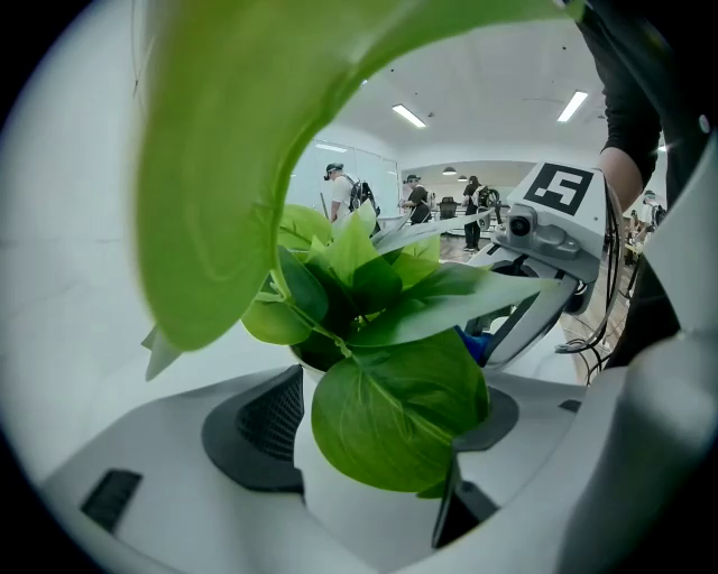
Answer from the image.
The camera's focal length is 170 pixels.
Tell me how far into the scene point (433,139) sits, measured from the camera.
3.74 m.
Tell me how far into the scene point (362,129) sits, measured from the camera.
3.17 m.
Tell me how far into the scene point (406,158) sits, measured from the camera.
4.45 m.
Tell me how far into the scene point (334,136) sits, measured from the camera.
2.74 m.
Tell me how far into the scene point (416,147) sits, measured from the camera.
4.14 m.
Tell me how far into the scene point (332,157) sits, measured from the camera.
2.85 m.
Point (327,209) is how far from the camera?
3.01 m.
